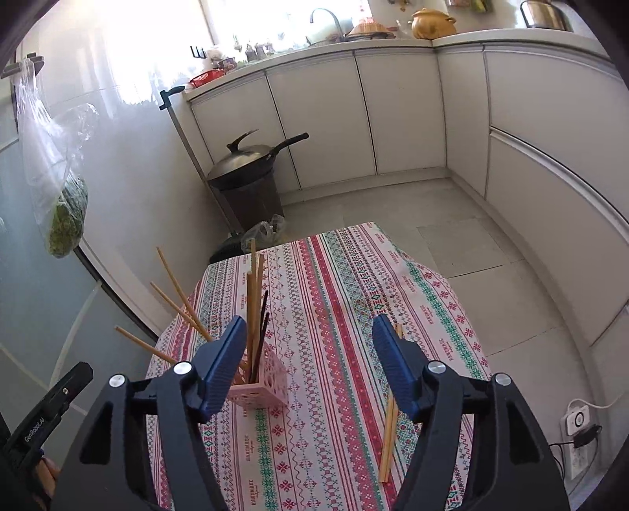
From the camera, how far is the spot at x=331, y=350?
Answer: 36.0 cm
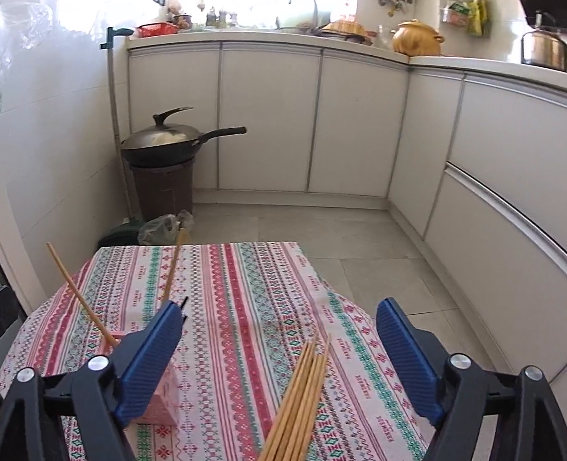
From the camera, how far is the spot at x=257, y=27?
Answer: 138.0 cm
